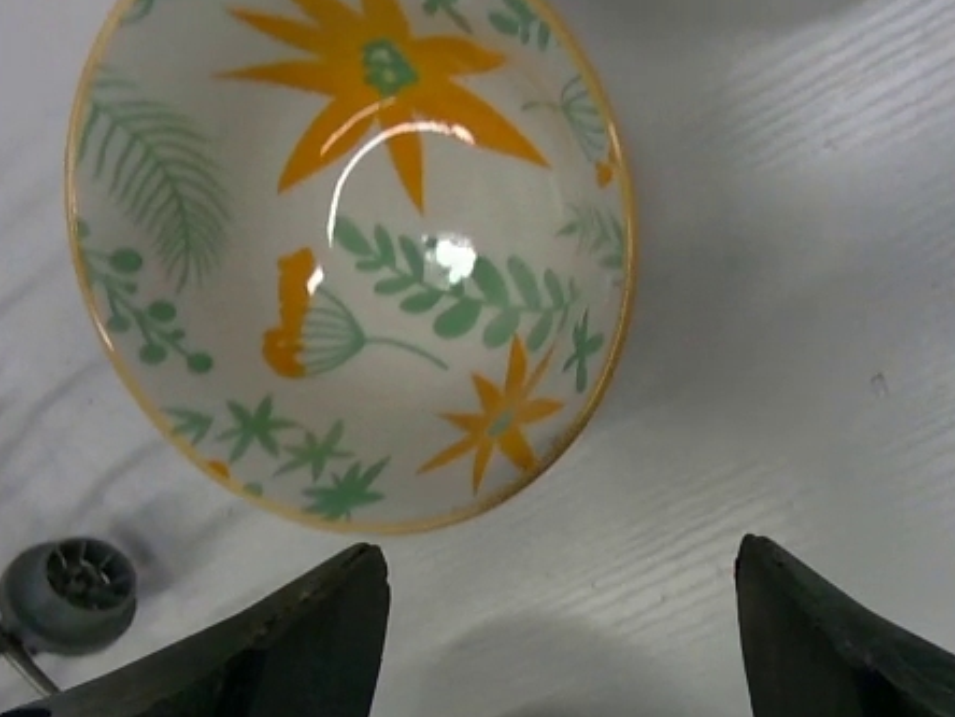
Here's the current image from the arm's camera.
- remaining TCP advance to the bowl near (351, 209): 9.8 centimetres
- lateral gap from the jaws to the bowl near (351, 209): left by 5.3 centimetres
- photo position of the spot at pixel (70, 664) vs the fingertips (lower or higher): lower
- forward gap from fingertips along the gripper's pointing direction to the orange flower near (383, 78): 10.7 centimetres
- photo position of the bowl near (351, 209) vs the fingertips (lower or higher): higher
